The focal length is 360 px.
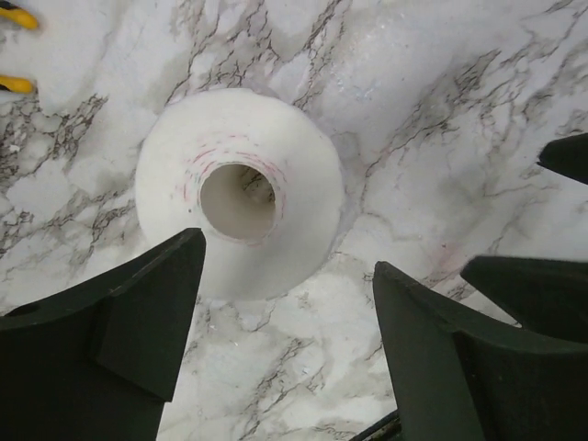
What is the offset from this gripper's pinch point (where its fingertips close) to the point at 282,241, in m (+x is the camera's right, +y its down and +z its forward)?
(-0.001, -0.010, 0.038)

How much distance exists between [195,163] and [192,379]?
243 millimetres

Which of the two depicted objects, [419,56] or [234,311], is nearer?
[419,56]

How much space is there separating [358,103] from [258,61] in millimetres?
84

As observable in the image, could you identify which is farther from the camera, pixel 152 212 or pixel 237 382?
pixel 237 382

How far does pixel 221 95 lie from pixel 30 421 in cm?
14.9

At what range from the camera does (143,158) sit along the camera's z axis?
0.594ft

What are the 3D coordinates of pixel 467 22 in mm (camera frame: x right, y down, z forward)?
(128, -152, 267)

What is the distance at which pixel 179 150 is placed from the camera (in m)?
0.18

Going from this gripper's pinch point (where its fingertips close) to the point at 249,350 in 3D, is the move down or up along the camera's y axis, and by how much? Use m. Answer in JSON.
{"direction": "down", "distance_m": 0.097}

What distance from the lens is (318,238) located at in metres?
0.19

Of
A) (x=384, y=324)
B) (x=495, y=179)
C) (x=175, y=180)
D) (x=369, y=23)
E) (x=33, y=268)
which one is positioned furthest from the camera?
(x=33, y=268)

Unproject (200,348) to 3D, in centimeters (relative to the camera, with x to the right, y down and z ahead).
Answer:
(-8.9, 11.5, 33.2)

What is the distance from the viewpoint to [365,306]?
1.046 feet

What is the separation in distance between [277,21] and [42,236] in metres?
0.27

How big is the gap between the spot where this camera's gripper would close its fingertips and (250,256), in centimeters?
4.5

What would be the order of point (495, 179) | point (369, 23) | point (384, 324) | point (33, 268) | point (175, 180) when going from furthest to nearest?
point (33, 268) → point (495, 179) → point (369, 23) → point (175, 180) → point (384, 324)

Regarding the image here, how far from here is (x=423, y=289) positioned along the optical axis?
4.30 inches

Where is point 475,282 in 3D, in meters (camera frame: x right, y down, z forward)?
(0.072, 0.023, 0.144)

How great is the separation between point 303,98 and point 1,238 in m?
0.29

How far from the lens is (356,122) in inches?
11.23

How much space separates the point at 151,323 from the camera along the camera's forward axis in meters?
0.10

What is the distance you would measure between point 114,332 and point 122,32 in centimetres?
27.4

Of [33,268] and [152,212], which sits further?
[33,268]

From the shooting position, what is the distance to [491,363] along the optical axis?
63 mm

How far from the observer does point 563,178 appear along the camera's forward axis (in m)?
0.29

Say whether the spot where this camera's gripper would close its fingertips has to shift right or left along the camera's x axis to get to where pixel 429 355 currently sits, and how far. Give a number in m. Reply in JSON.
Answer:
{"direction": "right", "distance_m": 0.040}
